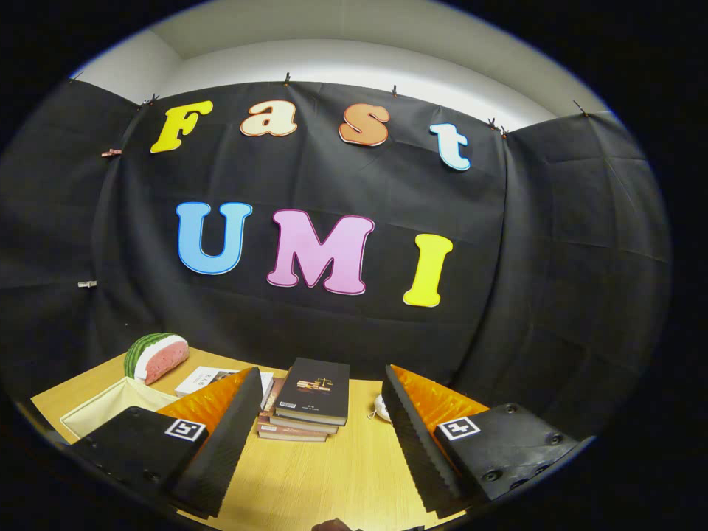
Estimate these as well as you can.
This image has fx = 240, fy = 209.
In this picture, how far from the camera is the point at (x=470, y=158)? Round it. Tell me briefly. The point at (x=470, y=158) is at a depth of 94 cm.
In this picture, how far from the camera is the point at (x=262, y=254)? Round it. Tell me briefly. The point at (x=262, y=254) is at a depth of 88 cm.
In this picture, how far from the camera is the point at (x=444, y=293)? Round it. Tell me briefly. The point at (x=444, y=293) is at a depth of 99 cm.
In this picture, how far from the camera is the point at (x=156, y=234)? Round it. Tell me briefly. The point at (x=156, y=234) is at a depth of 81 cm.
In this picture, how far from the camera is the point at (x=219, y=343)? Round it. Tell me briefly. The point at (x=219, y=343) is at a depth of 88 cm.
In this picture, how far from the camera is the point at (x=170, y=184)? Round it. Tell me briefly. The point at (x=170, y=184) is at a depth of 80 cm.
